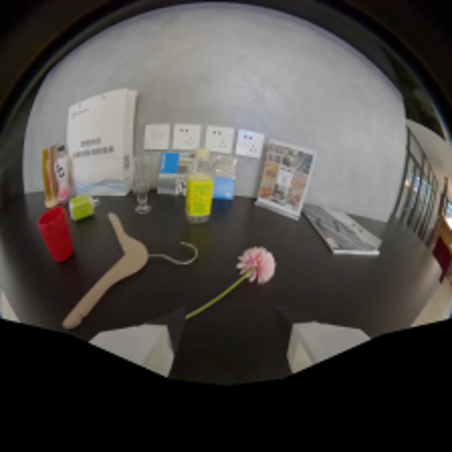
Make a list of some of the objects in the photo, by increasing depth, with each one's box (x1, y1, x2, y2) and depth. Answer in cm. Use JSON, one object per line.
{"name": "wooden clothes hanger", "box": [63, 214, 198, 329], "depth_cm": 27.6}
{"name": "pink flower", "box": [236, 246, 276, 285], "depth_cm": 27.8}
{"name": "yellow bottle", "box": [186, 149, 214, 224], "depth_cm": 36.1}
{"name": "white paper bag", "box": [67, 89, 137, 196], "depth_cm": 36.2}
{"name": "magazine", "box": [303, 204, 381, 256], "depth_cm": 47.1}
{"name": "white wall socket", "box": [143, 123, 170, 151], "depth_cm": 47.8}
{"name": "magazine", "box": [256, 139, 317, 220], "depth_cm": 48.0}
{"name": "white wall socket", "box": [174, 123, 202, 149], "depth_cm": 48.8}
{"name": "white wall socket", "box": [206, 125, 234, 153], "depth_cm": 50.1}
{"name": "white wall socket", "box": [236, 129, 264, 157], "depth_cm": 51.2}
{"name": "magazine", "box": [157, 151, 238, 200], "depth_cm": 52.0}

